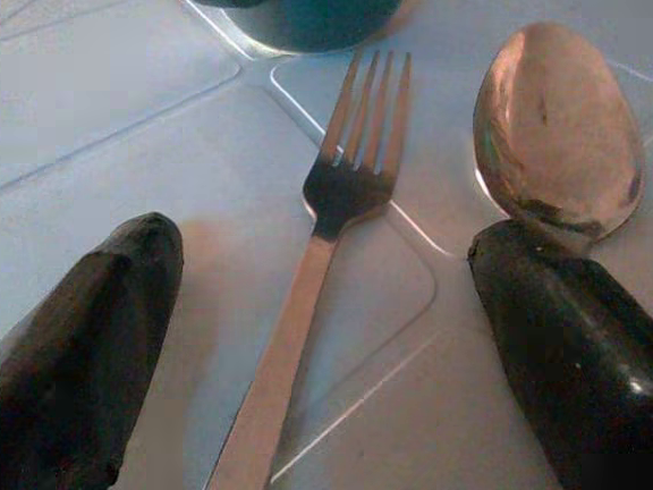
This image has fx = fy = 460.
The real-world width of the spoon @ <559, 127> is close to 4 centimeters.
